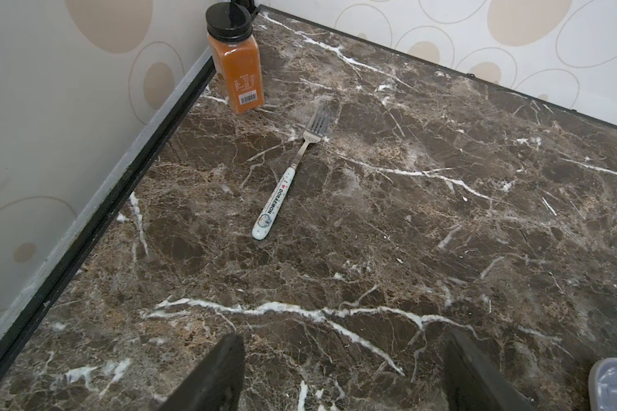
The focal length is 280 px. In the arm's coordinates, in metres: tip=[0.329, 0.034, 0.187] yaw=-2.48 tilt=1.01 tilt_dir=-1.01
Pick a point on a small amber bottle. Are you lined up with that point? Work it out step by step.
Small amber bottle: pixel (235, 51)
Where the gripper would land, going straight down: (309, 363)
Offset right in the image: about -0.093 m
Offset up in the image: about 0.259 m
Image right, in the arm's axes = (cos(yaw), sin(yaw)) = (cos(-2.48), sin(-2.48)) = (-0.789, -0.614)
Image up, in the arm's axes = (-sin(yaw), cos(yaw)) = (0.614, -0.789)
Move = offset right * image right + offset up * image up = -0.093 * (-0.789, -0.614) + 0.259 * (0.614, -0.789) = (0.232, -0.147) m
Goal = tip + move = (0.329, 0.034) + (0.232, -0.147) = (0.561, -0.113) m
Length of the move = sqrt(0.232^2 + (-0.147)^2) = 0.275 m
Lined up (within 0.02 m)? 0.275 >= 0.02, so no
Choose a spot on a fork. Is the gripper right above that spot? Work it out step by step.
Fork: pixel (319, 122)
Where the gripper would land, going straight down: (309, 363)
Offset right in the image: about 0.000 m
Offset up in the image: about 0.256 m
Image right, in the arm's axes = (cos(yaw), sin(yaw)) = (cos(-2.48), sin(-2.48)) = (-0.789, -0.614)
Image up, in the arm's axes = (-sin(yaw), cos(yaw)) = (0.614, -0.789)
Move = offset right * image right + offset up * image up = 0.000 * (-0.789, -0.614) + 0.256 * (0.614, -0.789) = (0.157, -0.202) m
Goal = tip + move = (0.329, 0.034) + (0.157, -0.202) = (0.486, -0.168) m
Length of the move = sqrt(0.157^2 + (-0.202)^2) = 0.256 m
Lined up (within 0.02 m)? 0.256 >= 0.02, so no
